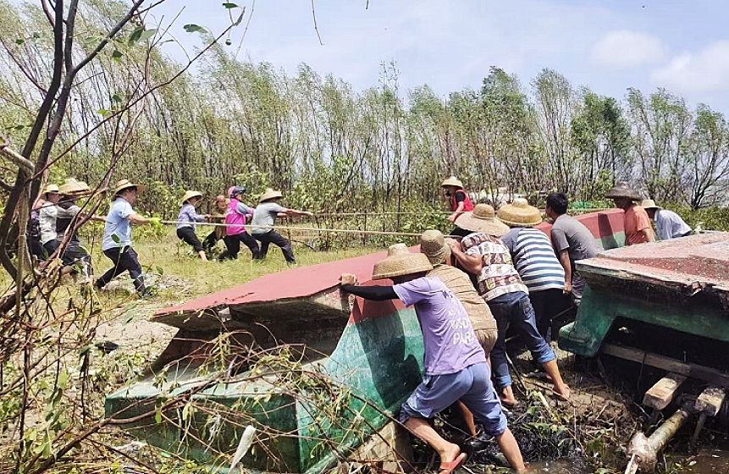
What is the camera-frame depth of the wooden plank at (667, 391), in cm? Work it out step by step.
Edges: (678, 374), (649, 407)
Physical size across the view ≈ 29.5 cm
Size in pixels = √((678 − 649)² + (407 − 374)²) = 44 px
Focal length ≈ 610 px
Distance from the camera = focal length × physical size / size in pixels = 610 × 29.5 / 44 = 409.0 cm
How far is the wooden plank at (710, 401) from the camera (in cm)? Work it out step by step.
Edges: (717, 387), (707, 416)
Physical size across the view ≈ 19.6 cm
Size in pixels = √((717 − 707)² + (416 − 387)²) = 31 px
Distance from the camera = focal length × physical size / size in pixels = 610 × 19.6 / 31 = 385.7 cm
